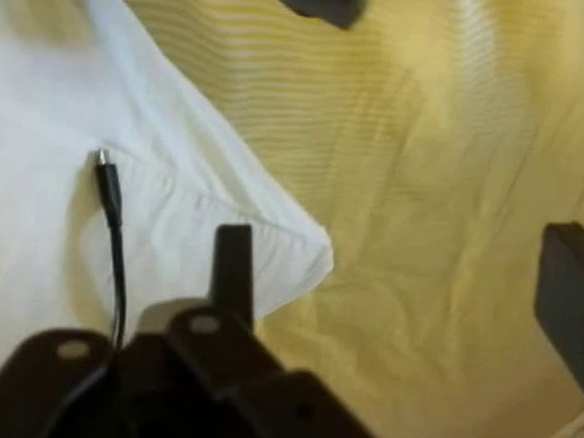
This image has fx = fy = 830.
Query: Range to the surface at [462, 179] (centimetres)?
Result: roughly 70.2 centimeters
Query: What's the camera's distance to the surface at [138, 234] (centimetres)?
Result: roughly 36.5 centimeters
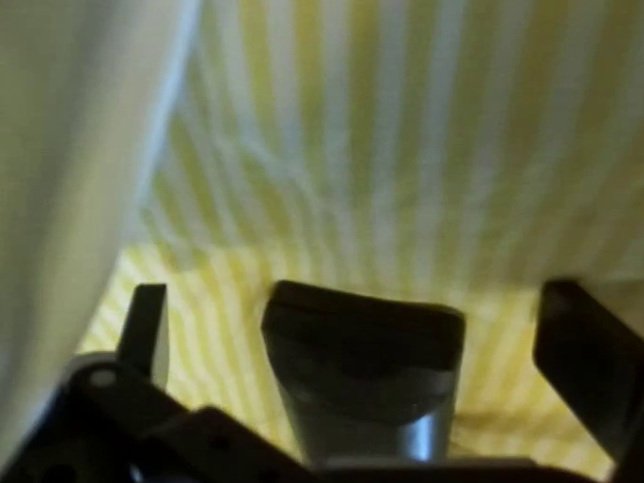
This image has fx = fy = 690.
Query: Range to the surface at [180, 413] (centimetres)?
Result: roughly 9.9 centimeters
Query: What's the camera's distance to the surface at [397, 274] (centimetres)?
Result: roughly 16.9 centimeters
